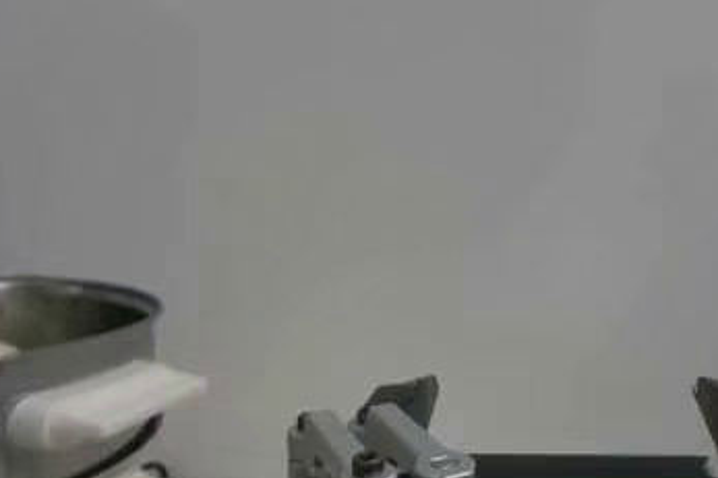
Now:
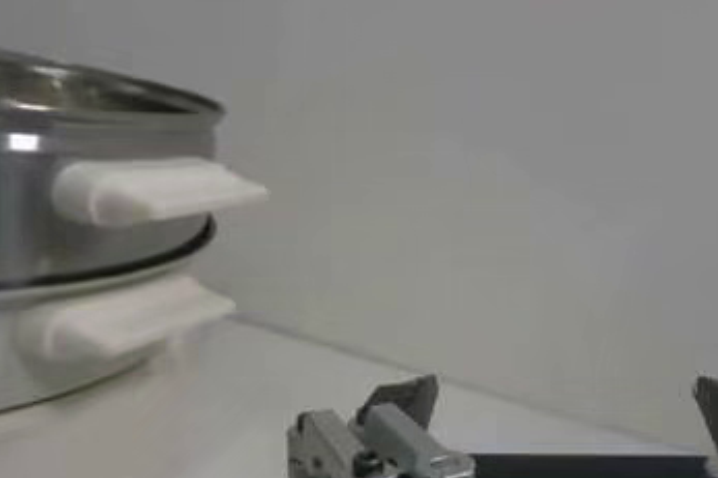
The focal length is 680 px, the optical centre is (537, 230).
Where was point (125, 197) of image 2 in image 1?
[74, 422]
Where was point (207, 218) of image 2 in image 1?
[152, 415]
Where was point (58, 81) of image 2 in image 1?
[0, 294]
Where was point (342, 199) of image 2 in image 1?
[284, 351]
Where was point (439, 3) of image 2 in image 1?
[352, 161]
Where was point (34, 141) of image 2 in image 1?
out of view
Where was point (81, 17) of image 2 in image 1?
[15, 214]
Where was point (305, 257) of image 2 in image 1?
[255, 411]
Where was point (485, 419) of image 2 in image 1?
out of view
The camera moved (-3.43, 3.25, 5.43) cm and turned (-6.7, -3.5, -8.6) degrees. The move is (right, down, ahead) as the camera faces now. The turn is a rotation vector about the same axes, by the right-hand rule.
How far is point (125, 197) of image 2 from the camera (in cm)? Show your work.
In image 1: (74, 422)
Lens distortion: small
With the camera's turn undone = (74, 422) rotated by (6.7, 3.5, 8.6) degrees = (124, 270)
Disparity in y = 270 - 197 = 73 px
Pixels from centre = 270 - 230 = 40 px
Depth = (focal length * move down - pixels from centre * move ahead) / disparity = (680 * 3.25 - 40 * 5.43) / 73 = (2210 - 217.2) / 73 = 1992.8 / 73 = 27.3 cm
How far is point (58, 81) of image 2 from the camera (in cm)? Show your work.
In image 1: (0, 294)
Lens distortion: small
With the camera's turn undone = (0, 294) rotated by (6.7, 3.5, 8.6) degrees = (66, 139)
Disparity in y = 139 - 81 = 58 px
Pixels from centre = 139 - 230 = -91 px
Depth = (focal length * move down - pixels from centre * move ahead) / disparity = (680 * 3.25 - (-91) * 5.43) / 58 = (2210 - (-494.13)) / 58 = 2704.13 / 58 = 46.6 cm
